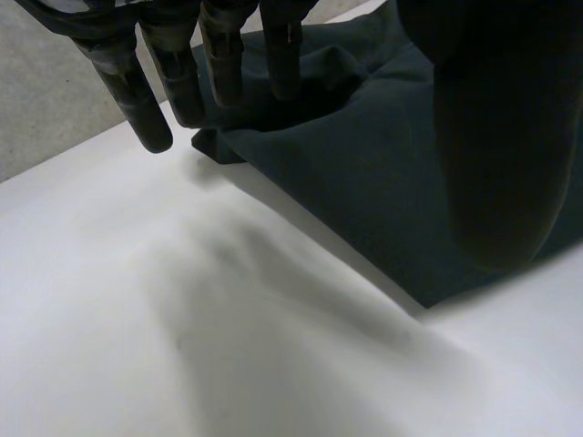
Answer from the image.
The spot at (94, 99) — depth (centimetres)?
57.1cm
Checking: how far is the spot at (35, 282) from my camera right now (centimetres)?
34.5cm
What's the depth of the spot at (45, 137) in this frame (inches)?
21.5in
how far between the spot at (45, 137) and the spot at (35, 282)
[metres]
0.307m
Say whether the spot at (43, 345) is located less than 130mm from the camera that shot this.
no
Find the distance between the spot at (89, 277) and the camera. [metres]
0.338m
